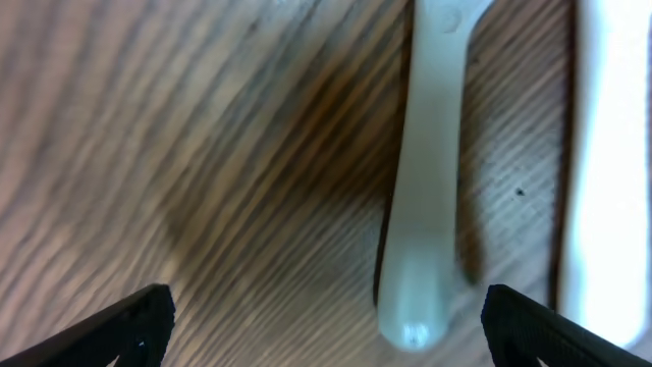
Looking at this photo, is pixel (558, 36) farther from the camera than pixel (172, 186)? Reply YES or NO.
NO

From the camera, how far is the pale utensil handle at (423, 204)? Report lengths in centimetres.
approx. 9.4cm

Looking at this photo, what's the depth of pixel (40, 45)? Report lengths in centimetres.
approx. 8.6cm

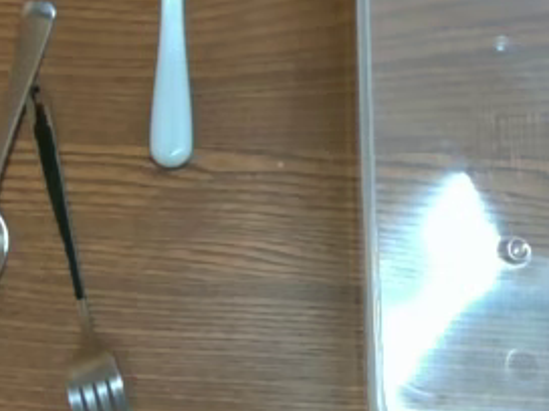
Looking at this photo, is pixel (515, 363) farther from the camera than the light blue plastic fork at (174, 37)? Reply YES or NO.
NO

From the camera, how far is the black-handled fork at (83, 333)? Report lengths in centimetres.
approx. 32.0cm

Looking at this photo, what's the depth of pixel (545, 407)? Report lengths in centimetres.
approx. 30.9cm

